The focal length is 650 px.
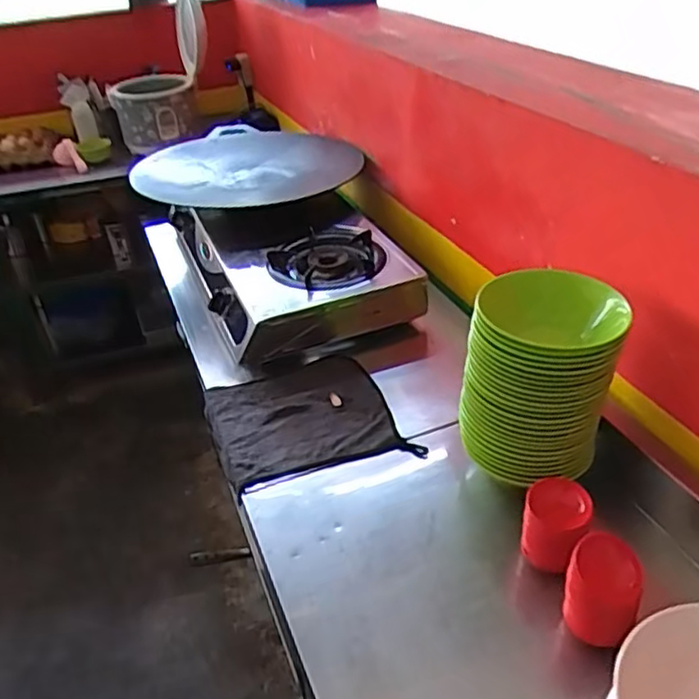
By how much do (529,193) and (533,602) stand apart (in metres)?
0.612

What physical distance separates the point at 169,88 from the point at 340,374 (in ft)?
5.816

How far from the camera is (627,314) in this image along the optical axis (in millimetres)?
755

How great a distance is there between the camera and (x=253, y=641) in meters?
1.687

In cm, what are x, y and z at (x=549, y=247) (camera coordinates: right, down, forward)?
(32.8, -16.8, 107.3)

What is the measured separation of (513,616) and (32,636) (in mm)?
1536

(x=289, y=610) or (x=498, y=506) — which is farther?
(x=498, y=506)

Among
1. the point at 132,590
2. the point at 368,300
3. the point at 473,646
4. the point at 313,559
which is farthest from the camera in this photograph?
the point at 132,590

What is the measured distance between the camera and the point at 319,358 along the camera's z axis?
1.208 metres

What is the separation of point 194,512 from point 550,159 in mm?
1551

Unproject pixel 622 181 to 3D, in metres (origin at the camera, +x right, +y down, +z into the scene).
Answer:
(0.338, -0.208, 0.811)

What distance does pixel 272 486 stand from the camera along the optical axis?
955mm

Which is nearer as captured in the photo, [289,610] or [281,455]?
[289,610]

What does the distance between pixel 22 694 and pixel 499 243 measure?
1.598 meters

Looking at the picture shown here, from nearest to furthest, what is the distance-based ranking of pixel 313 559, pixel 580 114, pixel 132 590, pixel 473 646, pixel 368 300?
1. pixel 473 646
2. pixel 313 559
3. pixel 580 114
4. pixel 368 300
5. pixel 132 590

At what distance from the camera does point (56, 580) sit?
6.875ft

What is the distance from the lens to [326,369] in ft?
3.818

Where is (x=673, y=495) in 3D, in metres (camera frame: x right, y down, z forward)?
(0.453, 0.205, 0.915)

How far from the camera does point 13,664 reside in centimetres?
172.5

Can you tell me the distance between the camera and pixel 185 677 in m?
1.630

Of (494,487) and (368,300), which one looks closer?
(494,487)

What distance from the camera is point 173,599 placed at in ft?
6.008

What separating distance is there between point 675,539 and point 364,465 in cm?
44.9
